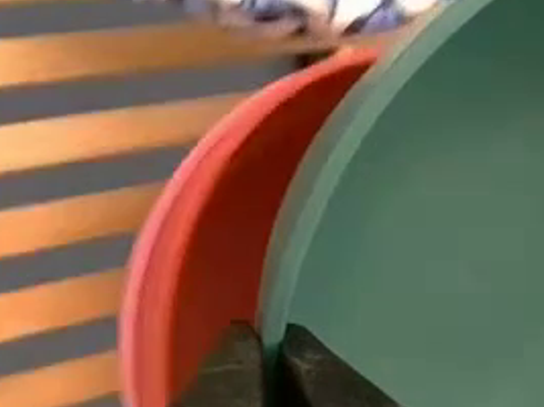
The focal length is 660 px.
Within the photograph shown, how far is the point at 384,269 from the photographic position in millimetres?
132

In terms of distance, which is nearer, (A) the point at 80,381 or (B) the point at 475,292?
(B) the point at 475,292

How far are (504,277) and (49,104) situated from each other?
0.494ft

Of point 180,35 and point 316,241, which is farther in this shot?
point 180,35

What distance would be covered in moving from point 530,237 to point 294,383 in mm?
83

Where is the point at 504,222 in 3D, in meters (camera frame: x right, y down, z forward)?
(0.048, 0.004, 0.143)

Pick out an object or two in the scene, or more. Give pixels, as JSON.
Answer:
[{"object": "red bowl", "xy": [194, 285]}]

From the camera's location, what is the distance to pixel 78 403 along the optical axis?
0.689 ft

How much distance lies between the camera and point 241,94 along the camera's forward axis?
245 mm

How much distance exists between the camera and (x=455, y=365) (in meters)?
0.146

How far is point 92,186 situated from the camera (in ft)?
0.749

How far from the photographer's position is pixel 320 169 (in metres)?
0.096

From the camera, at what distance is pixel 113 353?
219 millimetres

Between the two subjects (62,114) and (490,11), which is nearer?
(490,11)

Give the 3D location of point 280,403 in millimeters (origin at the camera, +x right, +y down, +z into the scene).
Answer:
(1, 27, 88)

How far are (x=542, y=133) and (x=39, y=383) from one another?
0.531ft

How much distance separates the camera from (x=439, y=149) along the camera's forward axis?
128mm
